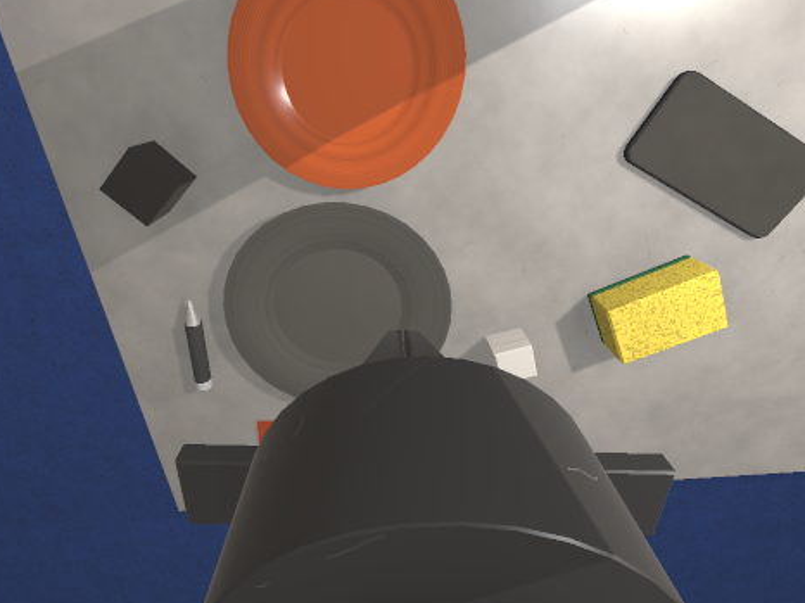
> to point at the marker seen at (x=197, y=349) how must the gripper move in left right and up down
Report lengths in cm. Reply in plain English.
Just 18.3 centimeters to the left and 14.7 centimeters down.
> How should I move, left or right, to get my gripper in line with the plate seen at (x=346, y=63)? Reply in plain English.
Left!
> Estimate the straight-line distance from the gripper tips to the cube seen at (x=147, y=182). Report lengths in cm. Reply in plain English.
Something like 27.0 centimeters.
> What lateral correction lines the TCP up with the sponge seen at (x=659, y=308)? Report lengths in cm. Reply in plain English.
For the sponge seen at (x=659, y=308): 23.4 centimeters to the right.
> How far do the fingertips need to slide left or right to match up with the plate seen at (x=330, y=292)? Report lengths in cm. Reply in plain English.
Something like 5.3 centimeters to the left.
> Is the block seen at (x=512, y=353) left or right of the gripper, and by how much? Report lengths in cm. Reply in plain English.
Best guess: 11.6 centimeters to the right.
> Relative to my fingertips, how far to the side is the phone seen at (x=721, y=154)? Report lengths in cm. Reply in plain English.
Close to 27.0 centimeters to the right.
